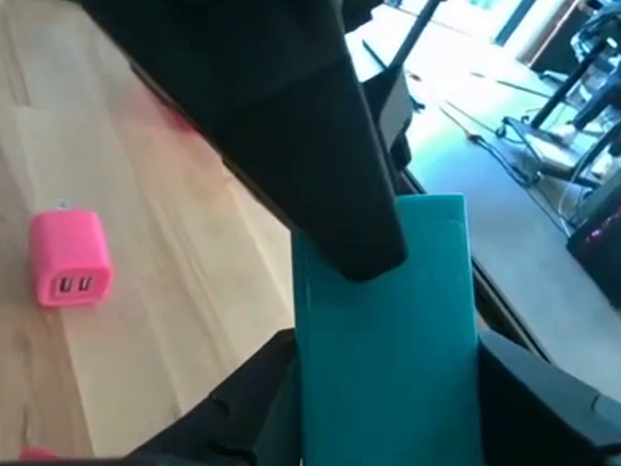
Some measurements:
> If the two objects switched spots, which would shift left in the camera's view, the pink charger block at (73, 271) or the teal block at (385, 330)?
the teal block
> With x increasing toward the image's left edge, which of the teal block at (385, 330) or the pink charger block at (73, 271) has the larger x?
the pink charger block
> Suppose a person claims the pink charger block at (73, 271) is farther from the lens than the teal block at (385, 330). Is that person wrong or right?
right
